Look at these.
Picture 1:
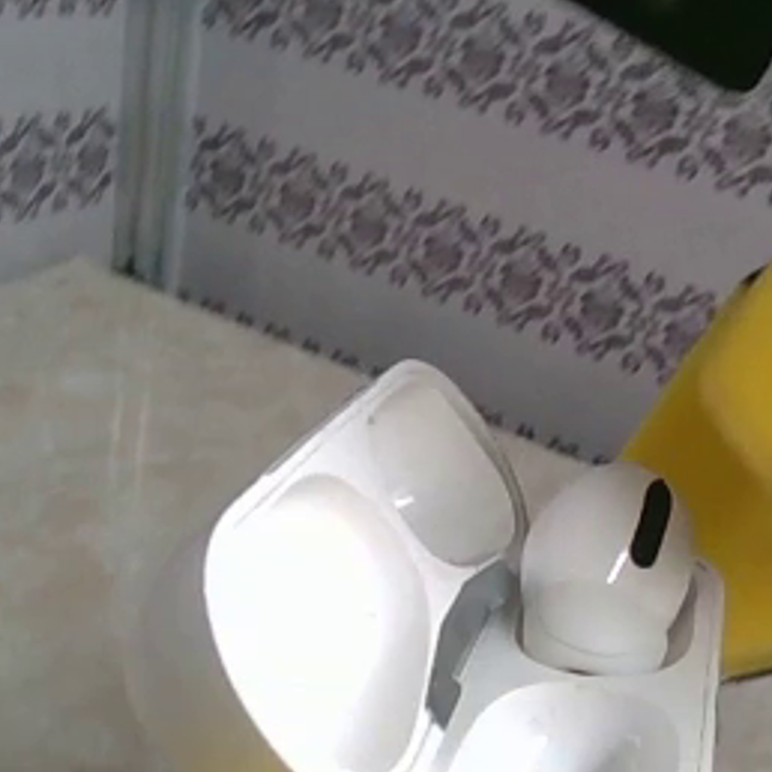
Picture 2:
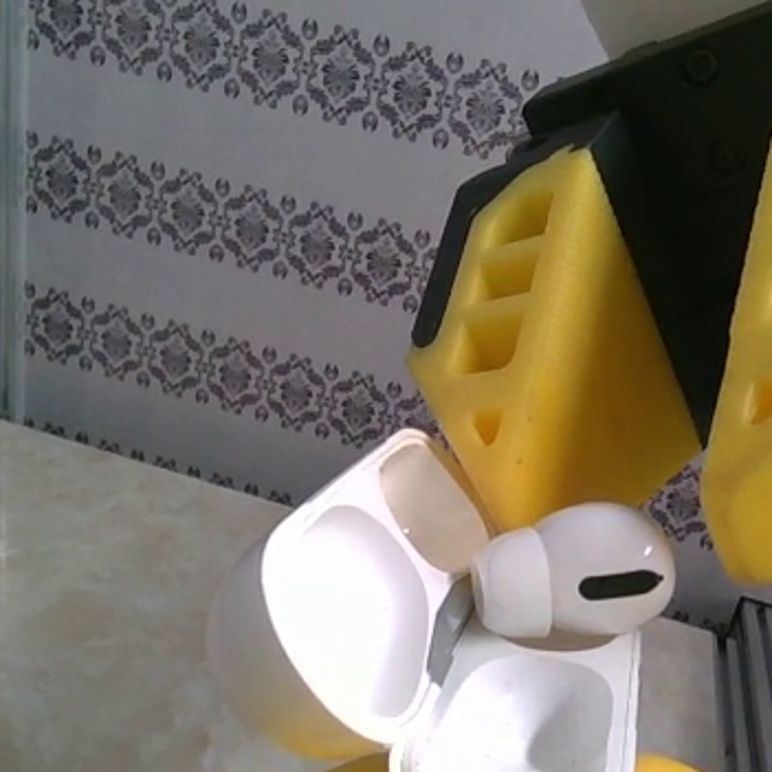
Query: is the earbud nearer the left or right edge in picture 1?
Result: Right
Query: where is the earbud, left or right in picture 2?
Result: Right
